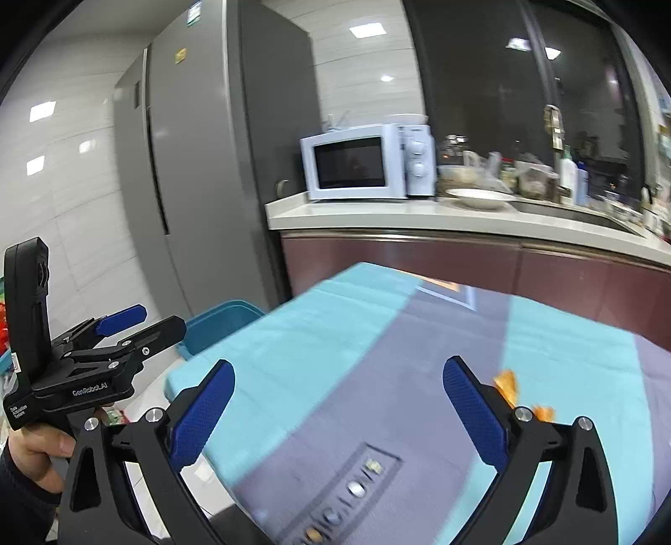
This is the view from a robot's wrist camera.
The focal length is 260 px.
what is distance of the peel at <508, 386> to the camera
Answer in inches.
7.7 inches.
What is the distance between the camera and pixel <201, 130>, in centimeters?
63.1 centimeters.
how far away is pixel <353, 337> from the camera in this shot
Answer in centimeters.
33.9 centimeters.
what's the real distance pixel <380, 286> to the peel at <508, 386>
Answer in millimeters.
292 millimeters.
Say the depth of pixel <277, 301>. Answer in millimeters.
908 millimeters.
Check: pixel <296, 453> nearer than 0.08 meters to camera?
No.
